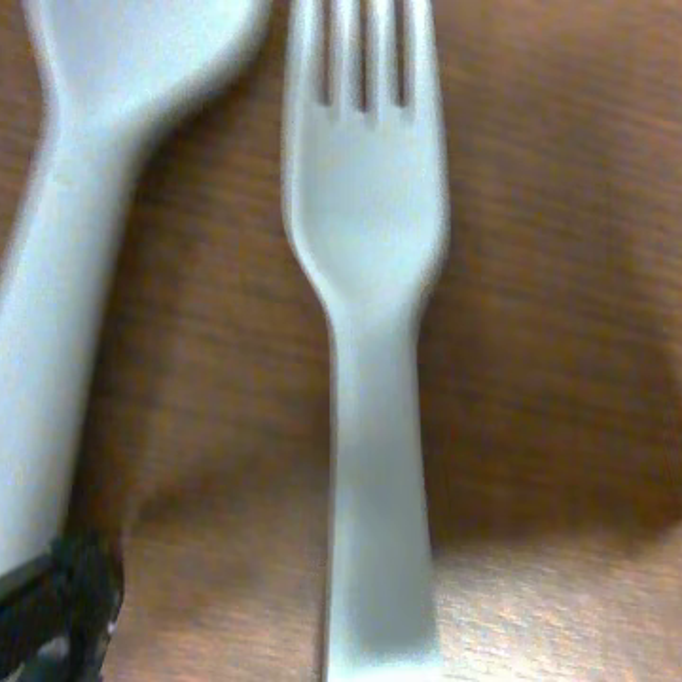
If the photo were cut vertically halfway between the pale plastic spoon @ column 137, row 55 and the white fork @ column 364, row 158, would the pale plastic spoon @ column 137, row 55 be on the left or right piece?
left
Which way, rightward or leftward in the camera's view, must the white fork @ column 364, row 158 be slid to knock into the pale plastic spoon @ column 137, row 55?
leftward
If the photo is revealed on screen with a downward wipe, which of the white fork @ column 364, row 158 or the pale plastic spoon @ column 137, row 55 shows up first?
the pale plastic spoon
